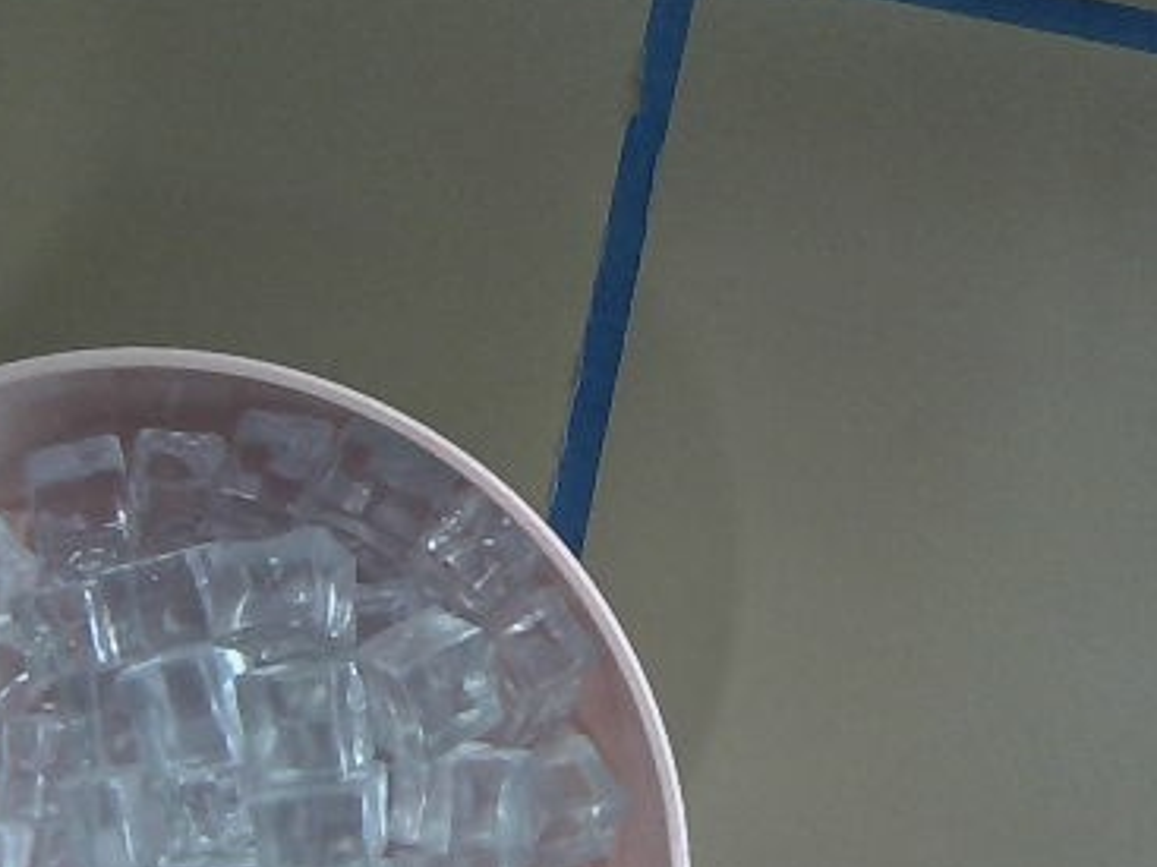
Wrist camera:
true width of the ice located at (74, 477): 2 centimeters
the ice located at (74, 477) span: 3 centimeters
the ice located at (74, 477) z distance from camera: 31 centimeters
